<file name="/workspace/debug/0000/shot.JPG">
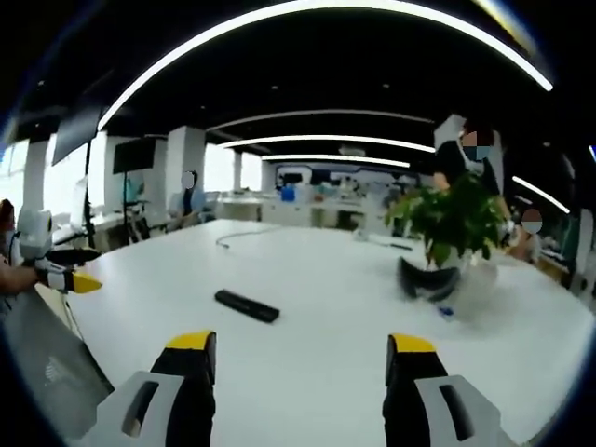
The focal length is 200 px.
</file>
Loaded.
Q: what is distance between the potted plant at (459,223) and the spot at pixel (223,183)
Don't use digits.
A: seventeen feet
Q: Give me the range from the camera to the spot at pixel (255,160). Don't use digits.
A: seventeen feet
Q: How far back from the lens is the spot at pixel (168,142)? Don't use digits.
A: ten feet
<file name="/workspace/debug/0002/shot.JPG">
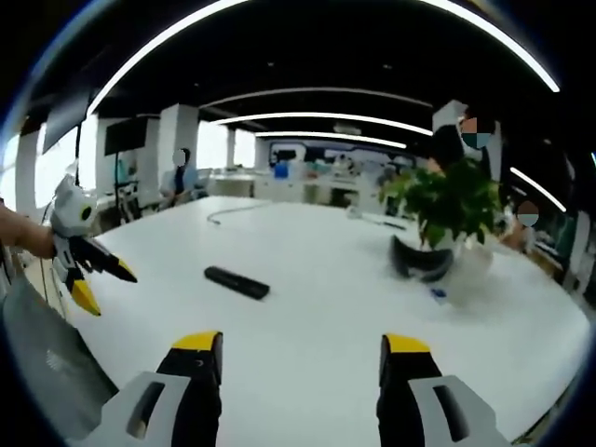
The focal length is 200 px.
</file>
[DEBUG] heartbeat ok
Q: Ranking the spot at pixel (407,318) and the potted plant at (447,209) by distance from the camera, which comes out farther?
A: the potted plant at (447,209)
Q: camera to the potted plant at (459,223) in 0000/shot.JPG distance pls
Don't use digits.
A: one foot
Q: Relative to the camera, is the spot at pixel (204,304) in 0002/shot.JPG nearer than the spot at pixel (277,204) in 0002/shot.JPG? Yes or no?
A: yes
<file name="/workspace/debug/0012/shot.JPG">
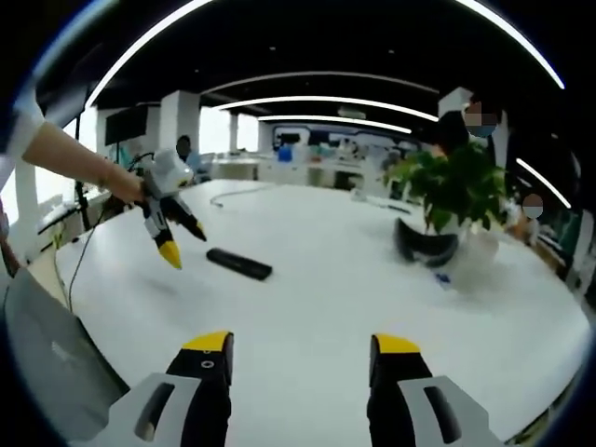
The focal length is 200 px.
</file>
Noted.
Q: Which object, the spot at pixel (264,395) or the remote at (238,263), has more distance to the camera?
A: the remote at (238,263)
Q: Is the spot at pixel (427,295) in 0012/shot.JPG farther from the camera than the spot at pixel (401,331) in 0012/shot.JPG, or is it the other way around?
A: the spot at pixel (427,295) in 0012/shot.JPG
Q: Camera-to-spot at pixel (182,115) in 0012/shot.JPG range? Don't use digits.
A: nine feet
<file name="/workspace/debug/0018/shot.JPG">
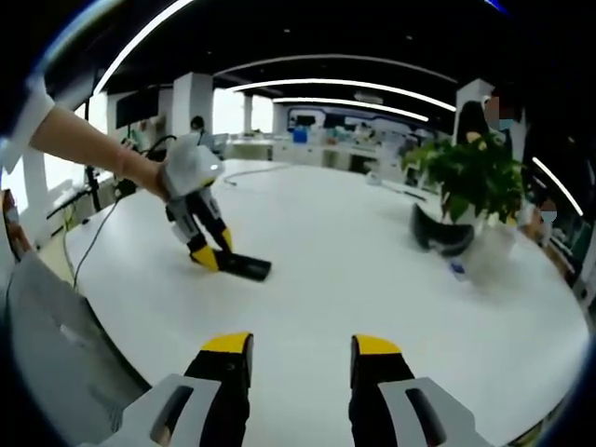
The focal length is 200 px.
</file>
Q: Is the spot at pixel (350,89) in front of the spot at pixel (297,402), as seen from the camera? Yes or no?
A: no
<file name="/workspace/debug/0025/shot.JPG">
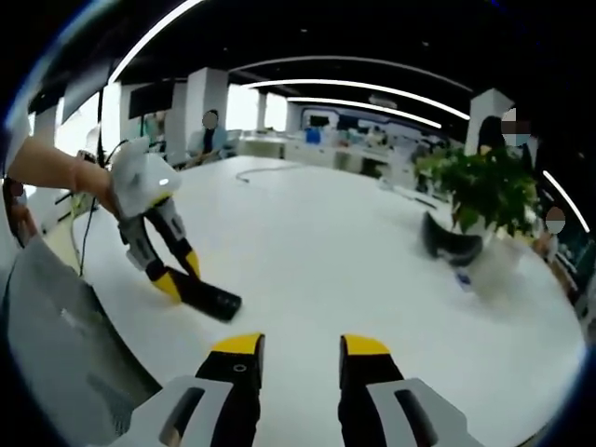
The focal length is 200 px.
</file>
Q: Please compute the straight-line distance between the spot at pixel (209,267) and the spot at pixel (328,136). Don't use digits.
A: eleven feet
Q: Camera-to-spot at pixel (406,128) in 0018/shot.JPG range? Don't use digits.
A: thirteen feet
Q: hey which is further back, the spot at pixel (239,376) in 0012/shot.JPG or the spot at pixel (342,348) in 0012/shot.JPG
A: the spot at pixel (342,348) in 0012/shot.JPG
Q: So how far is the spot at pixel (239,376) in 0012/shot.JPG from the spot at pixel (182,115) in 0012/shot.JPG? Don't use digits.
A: fourteen feet
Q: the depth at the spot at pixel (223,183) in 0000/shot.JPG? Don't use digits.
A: sixteen feet
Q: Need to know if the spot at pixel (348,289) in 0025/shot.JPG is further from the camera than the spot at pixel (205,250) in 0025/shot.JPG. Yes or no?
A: no
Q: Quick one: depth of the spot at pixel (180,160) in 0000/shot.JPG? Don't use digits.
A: ten feet
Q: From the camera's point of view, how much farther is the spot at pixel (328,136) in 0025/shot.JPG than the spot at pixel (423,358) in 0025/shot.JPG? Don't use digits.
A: nine feet
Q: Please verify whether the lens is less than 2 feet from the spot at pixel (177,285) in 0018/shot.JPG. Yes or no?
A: yes
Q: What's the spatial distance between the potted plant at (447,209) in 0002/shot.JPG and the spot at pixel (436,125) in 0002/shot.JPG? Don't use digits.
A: eleven feet
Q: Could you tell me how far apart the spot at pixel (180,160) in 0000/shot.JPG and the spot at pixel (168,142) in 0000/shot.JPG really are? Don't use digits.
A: two feet
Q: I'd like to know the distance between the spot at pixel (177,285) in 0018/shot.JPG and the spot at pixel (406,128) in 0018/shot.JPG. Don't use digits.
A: nineteen feet
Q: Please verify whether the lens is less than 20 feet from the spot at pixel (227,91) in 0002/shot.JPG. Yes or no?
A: yes
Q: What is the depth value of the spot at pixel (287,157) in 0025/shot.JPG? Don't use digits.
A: nine feet
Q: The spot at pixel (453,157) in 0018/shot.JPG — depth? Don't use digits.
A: one foot
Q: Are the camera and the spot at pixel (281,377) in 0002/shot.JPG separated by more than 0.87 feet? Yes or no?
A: no
